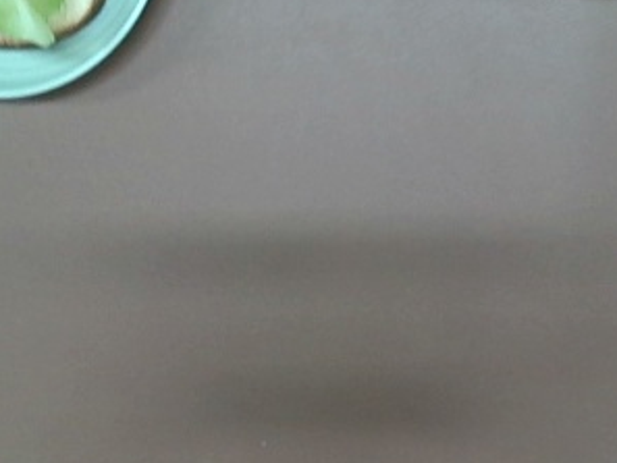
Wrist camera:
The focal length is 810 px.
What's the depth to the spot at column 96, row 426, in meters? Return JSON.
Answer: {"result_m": 0.509}
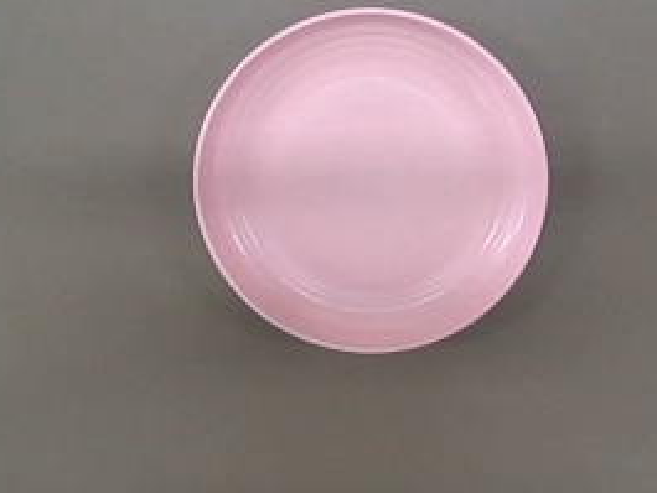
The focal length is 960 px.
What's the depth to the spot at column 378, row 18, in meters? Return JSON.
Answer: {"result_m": 0.517}
